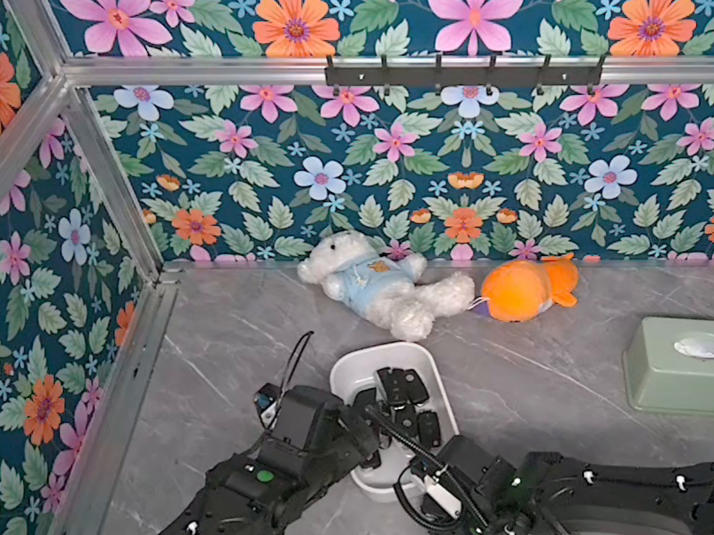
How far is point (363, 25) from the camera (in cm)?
91.4
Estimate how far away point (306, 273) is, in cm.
114.2
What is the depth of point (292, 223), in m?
1.192
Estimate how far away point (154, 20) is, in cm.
90.2
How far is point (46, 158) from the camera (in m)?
0.956
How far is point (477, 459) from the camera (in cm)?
71.6
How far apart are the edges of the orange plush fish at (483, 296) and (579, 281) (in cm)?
18.3
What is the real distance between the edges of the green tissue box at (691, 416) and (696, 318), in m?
0.154
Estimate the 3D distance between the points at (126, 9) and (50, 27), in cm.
11.2
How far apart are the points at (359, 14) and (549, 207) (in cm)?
46.9
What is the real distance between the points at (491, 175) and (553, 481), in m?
0.635
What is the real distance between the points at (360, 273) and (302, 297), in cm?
15.1
